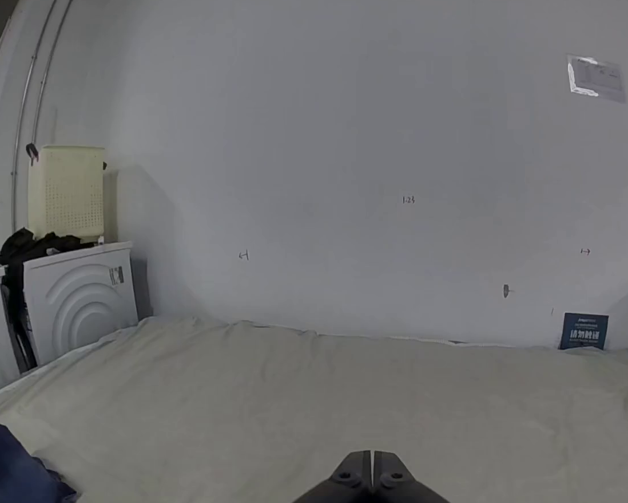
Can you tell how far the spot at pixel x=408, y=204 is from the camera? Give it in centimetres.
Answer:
Around 104.3 centimetres.
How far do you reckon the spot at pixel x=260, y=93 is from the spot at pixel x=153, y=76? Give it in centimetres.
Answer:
~75.5 centimetres
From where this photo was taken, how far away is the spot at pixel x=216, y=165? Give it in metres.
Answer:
Roughly 1.341 metres.
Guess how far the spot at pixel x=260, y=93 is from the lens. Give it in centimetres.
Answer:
It's 123.5 centimetres away.
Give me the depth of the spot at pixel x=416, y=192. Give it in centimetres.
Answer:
102.9 centimetres from the camera.
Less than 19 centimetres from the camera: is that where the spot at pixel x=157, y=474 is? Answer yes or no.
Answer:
No.
